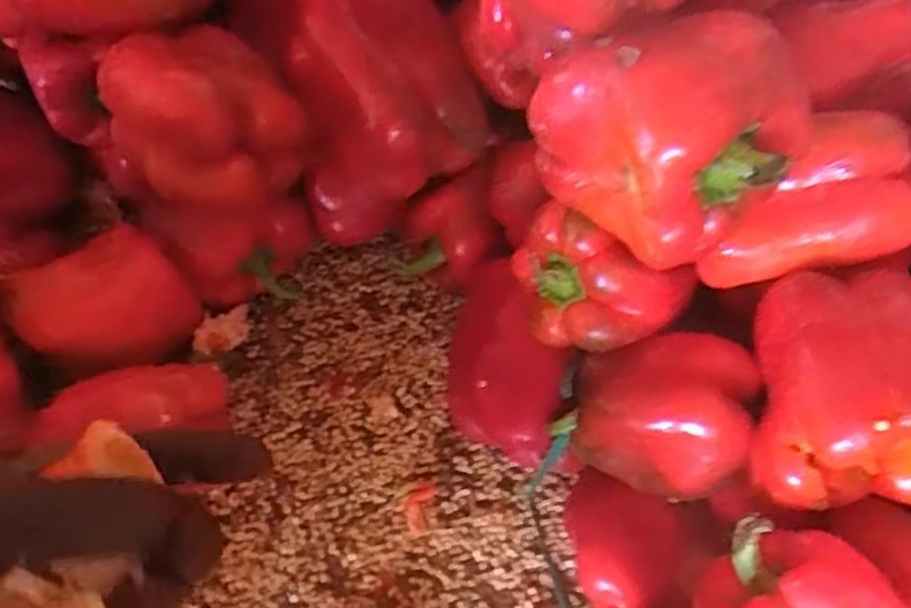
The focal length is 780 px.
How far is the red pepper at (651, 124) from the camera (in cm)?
33.0
